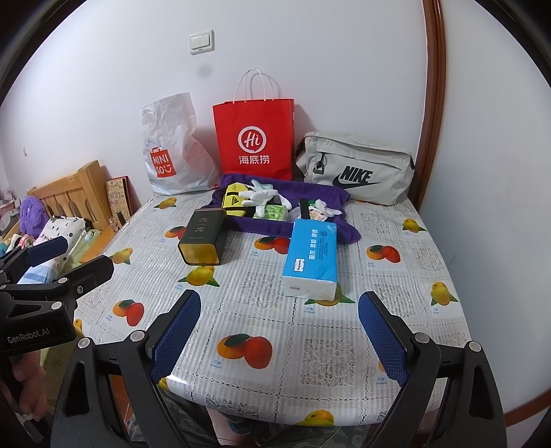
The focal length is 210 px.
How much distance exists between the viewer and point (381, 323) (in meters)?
0.083

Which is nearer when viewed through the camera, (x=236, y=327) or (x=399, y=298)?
(x=236, y=327)

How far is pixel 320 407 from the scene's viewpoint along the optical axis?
211 mm

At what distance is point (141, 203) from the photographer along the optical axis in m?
0.901

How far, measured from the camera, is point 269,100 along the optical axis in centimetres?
51.2

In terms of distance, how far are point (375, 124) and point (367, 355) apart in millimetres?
699

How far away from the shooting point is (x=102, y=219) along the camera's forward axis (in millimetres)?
822

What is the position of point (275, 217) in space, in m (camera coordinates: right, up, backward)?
(-0.011, 0.040, -0.498)

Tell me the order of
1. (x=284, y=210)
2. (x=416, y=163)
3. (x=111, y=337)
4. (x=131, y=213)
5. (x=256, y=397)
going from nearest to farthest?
1. (x=256, y=397)
2. (x=111, y=337)
3. (x=284, y=210)
4. (x=416, y=163)
5. (x=131, y=213)

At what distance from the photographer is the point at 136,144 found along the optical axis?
0.707 m

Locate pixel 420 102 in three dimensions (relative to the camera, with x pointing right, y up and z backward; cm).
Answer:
(50.6, 47.6, -52.8)

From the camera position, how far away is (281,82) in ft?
1.849

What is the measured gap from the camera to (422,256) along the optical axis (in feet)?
1.384

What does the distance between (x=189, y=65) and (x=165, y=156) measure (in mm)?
363

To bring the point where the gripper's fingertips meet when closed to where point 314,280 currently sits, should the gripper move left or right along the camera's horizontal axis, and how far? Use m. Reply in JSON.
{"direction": "right", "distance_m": 0.052}

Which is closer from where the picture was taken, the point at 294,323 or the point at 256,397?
the point at 256,397

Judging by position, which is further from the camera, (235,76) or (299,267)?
(235,76)

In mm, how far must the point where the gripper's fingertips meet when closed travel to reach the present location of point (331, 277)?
214

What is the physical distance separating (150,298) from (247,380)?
24.5 centimetres

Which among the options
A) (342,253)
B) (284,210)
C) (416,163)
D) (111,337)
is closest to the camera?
(111,337)

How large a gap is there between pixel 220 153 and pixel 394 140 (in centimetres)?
61.6

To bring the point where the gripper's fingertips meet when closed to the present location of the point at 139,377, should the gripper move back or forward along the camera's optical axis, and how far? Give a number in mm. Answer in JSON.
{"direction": "back", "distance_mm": 84}

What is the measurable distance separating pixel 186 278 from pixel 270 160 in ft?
1.389

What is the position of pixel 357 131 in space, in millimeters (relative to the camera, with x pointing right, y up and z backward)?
(269, 361, -643)

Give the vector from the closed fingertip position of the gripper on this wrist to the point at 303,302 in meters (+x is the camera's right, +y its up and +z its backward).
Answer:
(0.039, -0.081, -0.221)

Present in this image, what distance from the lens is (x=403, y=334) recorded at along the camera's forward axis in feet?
0.229

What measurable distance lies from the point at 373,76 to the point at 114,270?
3.103 feet
